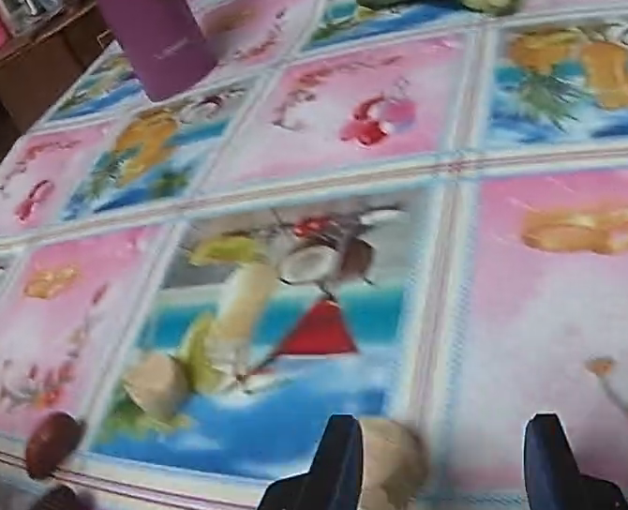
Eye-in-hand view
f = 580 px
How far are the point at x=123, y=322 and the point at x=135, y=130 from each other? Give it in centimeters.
21.0
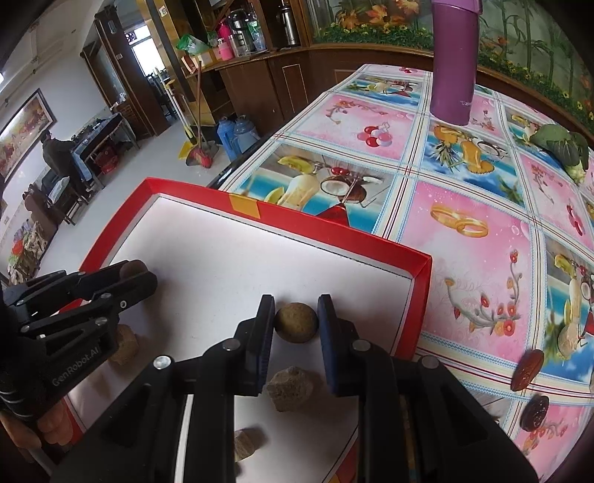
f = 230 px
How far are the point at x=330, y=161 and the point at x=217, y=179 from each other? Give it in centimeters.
11.7
